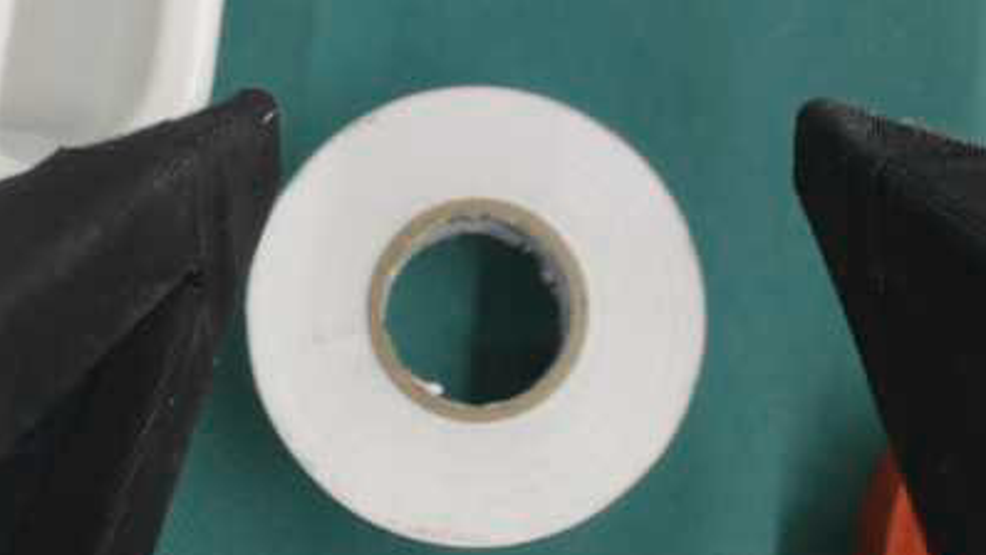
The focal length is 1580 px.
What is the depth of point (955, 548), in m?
0.13
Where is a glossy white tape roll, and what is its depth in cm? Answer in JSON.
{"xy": [511, 164], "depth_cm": 26.6}
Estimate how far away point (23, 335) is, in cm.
10.2
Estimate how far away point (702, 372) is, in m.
0.28
